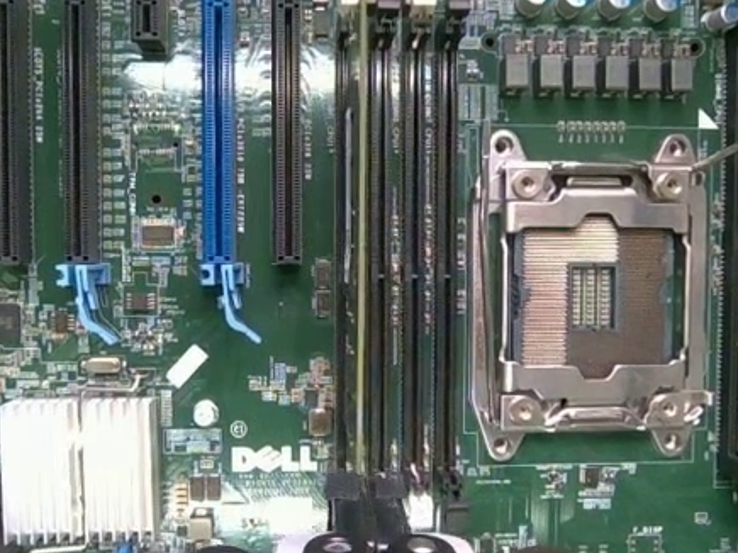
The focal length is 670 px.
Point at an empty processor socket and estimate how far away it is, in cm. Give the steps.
Position in the image: (596, 292)
Opposite edges: (586, 163), (591, 430)
Size in pixels = √((591 - 586)² + (430 - 163)²) = 267 px
Real size ≈ 8.3 cm
Depth = focal length × real size / size in pixels = 670 × 8.3 / 267 = 20.8 cm
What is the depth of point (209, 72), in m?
0.20
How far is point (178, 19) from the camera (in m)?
0.20
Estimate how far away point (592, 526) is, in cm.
21.4
